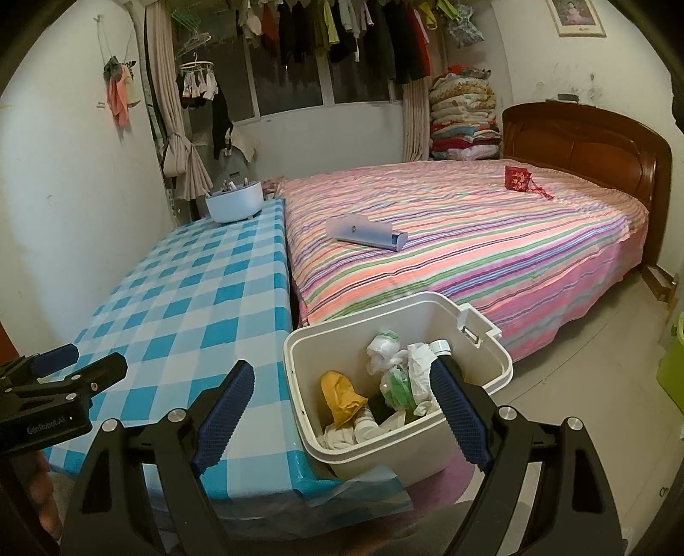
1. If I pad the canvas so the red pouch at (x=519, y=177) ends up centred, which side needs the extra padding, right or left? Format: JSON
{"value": "right"}
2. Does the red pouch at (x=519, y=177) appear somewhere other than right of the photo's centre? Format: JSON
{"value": "no"}
